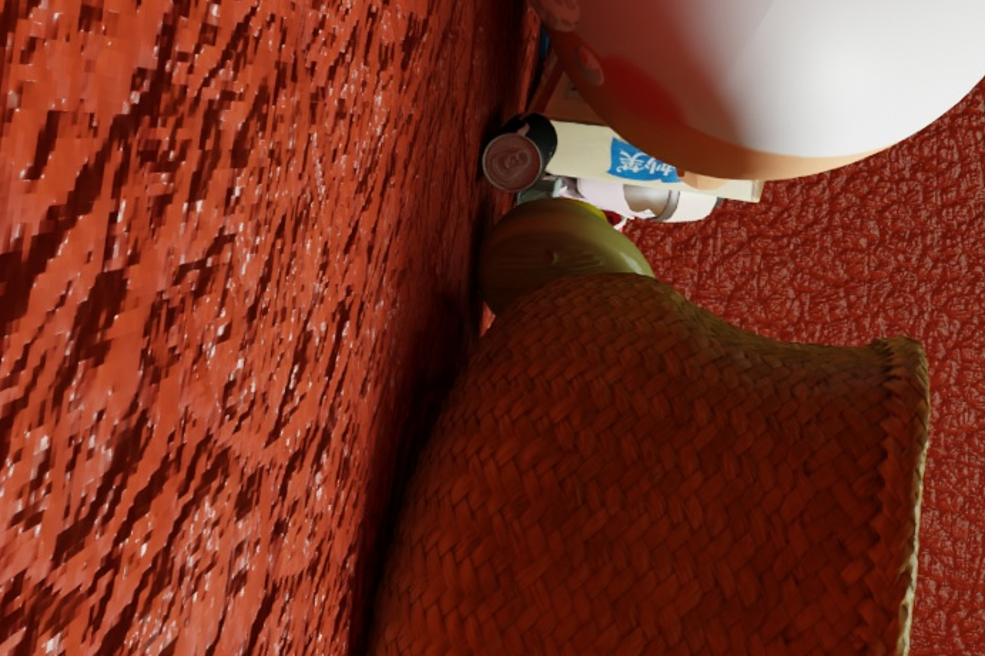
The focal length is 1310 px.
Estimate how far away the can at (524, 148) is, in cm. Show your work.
Endpoints: (519, 116), (519, 193)
Real size ≈ 4.0 cm
Apparent size = 193 - 116 = 77 px
Distance = focal length × real size / apparent size = 1310 × 4.0 / 77 = 68.1 cm
